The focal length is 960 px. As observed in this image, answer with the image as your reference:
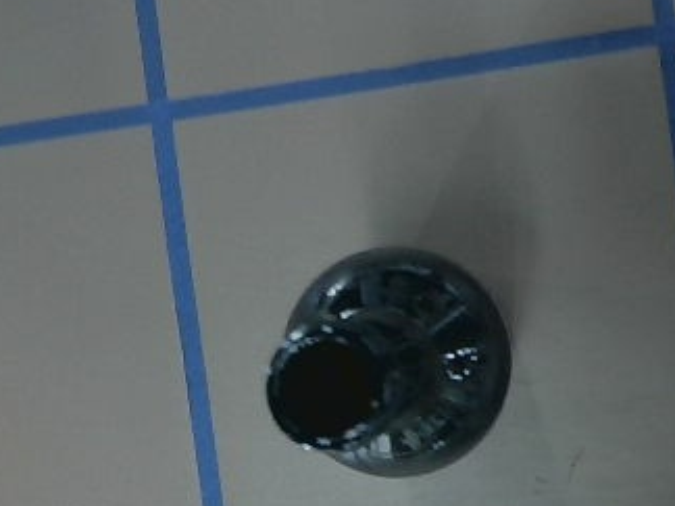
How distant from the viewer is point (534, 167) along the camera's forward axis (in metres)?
0.438

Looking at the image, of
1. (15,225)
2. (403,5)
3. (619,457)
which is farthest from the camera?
(15,225)

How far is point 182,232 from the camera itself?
1.541 ft

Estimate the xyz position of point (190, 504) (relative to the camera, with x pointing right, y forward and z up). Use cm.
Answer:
(-6.9, 46.3, -11.9)

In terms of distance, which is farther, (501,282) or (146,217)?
(146,217)

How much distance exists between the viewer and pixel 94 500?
47.3cm

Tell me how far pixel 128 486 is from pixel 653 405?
25.0cm

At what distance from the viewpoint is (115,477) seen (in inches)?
18.54

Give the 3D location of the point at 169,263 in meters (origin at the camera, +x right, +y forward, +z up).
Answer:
(-0.078, 0.470, -0.005)

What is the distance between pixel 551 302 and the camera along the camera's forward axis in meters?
0.434

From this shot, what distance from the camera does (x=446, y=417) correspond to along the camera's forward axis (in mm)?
295

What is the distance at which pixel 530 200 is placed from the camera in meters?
0.438

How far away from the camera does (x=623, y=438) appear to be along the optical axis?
0.425 meters

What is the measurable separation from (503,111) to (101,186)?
0.636 feet

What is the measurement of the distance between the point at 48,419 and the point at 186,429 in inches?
2.65

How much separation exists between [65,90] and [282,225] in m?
0.123

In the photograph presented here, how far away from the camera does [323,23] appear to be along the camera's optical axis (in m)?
0.460

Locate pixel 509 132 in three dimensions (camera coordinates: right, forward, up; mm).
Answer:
(79, 441, 56)

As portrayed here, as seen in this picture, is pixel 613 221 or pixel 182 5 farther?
pixel 182 5

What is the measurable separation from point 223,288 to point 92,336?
6.8 centimetres

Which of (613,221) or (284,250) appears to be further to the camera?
(284,250)

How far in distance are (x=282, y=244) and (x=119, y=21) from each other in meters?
0.132

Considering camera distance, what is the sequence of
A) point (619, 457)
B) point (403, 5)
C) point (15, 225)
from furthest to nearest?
point (15, 225) → point (403, 5) → point (619, 457)
